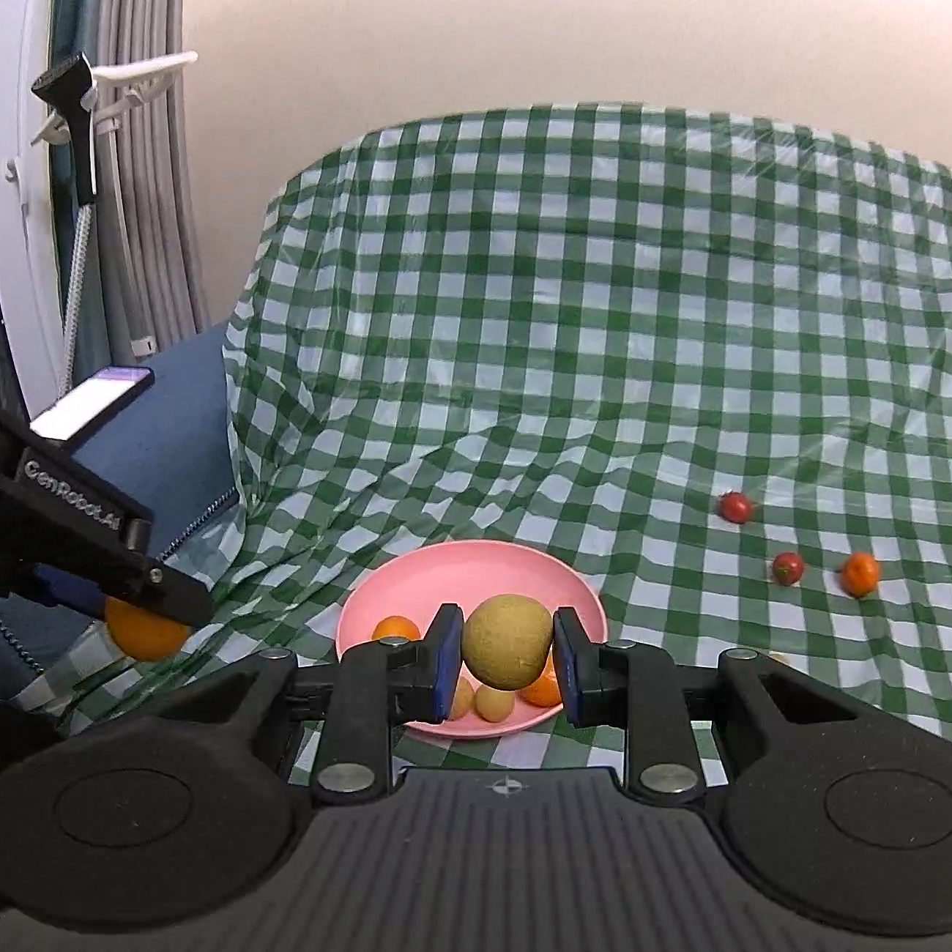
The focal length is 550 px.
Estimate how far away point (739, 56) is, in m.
0.57
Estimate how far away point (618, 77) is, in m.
0.64
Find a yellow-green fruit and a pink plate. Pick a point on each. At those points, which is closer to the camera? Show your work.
Yellow-green fruit: at (508, 629), depth ≈ 12.9 cm
Pink plate: at (471, 570), depth ≈ 46.4 cm
Depths: 12.9 < 46.4
Closer to the camera: yellow-green fruit
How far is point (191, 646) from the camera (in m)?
0.36
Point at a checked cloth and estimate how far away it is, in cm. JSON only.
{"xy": [553, 329], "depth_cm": 66.3}
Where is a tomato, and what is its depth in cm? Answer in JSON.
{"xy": [785, 567], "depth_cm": 44.1}
